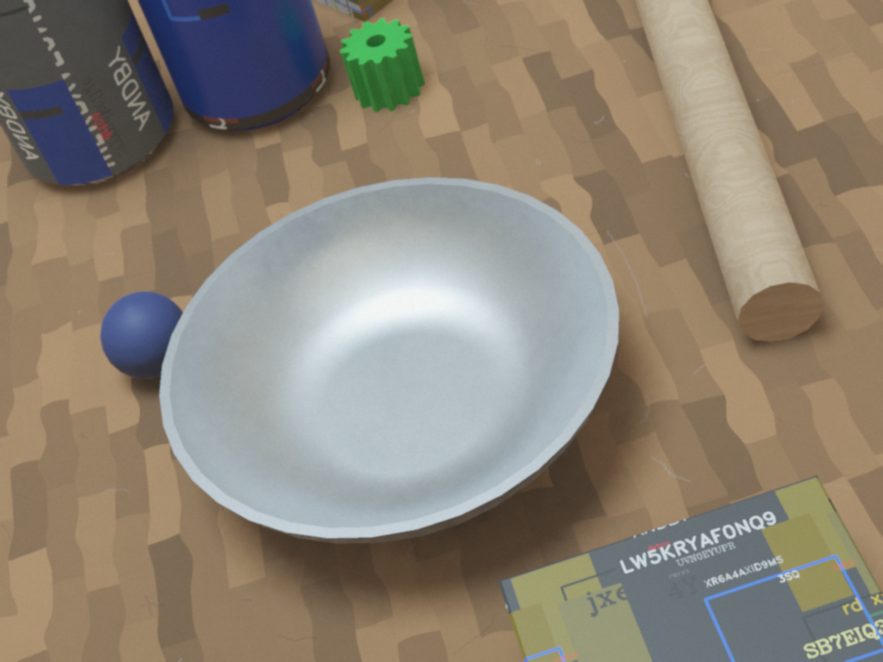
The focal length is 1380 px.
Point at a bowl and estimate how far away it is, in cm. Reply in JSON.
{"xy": [390, 360], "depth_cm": 43.0}
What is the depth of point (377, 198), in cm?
44.0
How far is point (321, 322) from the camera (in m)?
0.441
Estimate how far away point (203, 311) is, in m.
0.423
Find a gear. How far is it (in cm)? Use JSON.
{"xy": [382, 65], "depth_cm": 50.3}
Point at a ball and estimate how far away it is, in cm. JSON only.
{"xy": [139, 333], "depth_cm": 43.1}
